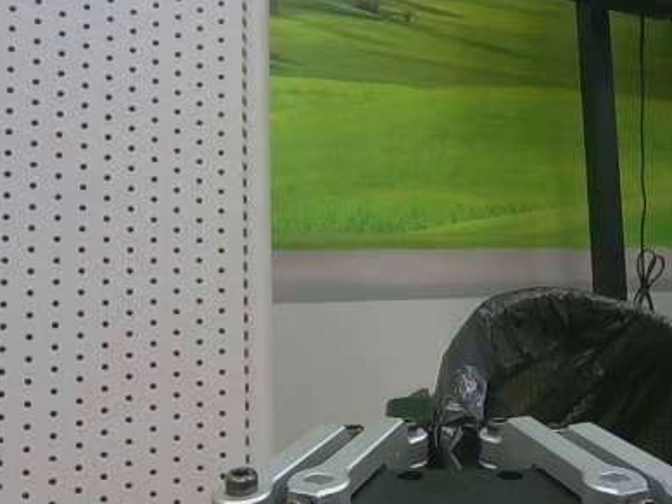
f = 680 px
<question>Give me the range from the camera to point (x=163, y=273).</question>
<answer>54.4 centimeters</answer>
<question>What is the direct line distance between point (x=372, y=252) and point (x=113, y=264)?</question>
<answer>64.0 centimeters</answer>
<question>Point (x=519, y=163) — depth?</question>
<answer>121.4 centimeters</answer>
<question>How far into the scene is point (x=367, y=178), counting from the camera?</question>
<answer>114.7 centimeters</answer>
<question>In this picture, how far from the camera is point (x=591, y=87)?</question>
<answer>111.4 centimeters</answer>
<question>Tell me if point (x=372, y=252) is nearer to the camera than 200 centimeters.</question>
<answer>Yes</answer>
